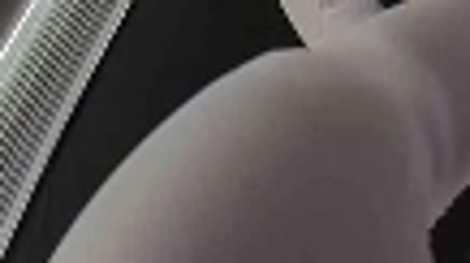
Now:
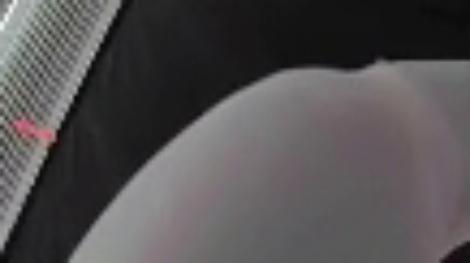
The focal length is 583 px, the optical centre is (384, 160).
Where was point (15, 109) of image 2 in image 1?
out of view
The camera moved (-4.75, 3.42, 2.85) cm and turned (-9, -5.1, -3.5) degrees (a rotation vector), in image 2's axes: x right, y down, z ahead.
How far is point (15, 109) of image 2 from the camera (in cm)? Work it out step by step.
Match in image 1: out of view, so can't triangulate
Estimated depth ≈ 117.5 cm
